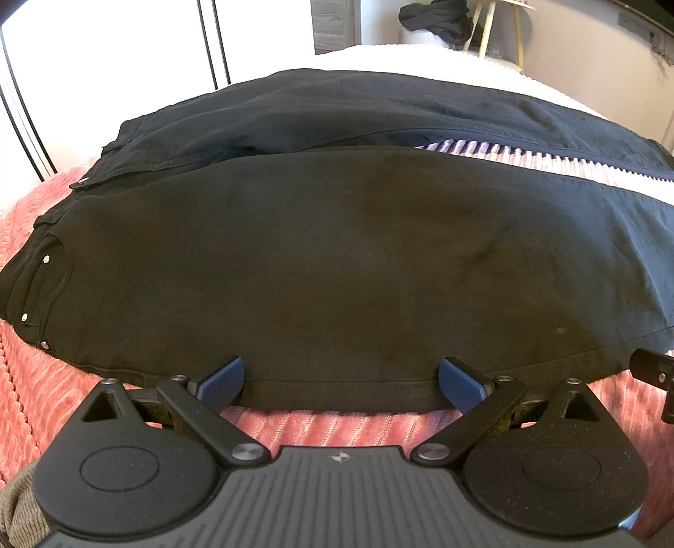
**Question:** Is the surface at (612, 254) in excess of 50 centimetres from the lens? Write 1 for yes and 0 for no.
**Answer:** 0

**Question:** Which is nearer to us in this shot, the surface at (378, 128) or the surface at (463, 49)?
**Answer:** The surface at (378, 128)

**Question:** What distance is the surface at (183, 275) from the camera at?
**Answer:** 20.5 centimetres

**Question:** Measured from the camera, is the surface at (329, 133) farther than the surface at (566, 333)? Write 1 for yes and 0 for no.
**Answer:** 1

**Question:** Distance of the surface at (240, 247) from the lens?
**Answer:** 21.1 centimetres

